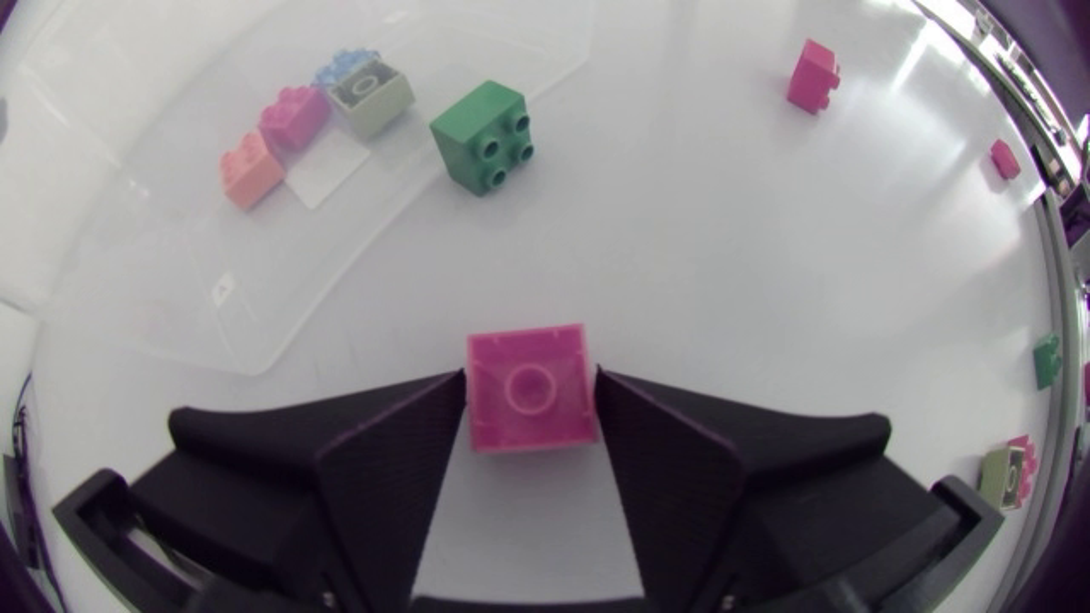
please estimate depth for the pink brick

The camera's distance to the pink brick comes out to 9.4 cm.

Give me the width of the pink brick, please.

In reality, the pink brick is 3.2 cm wide.

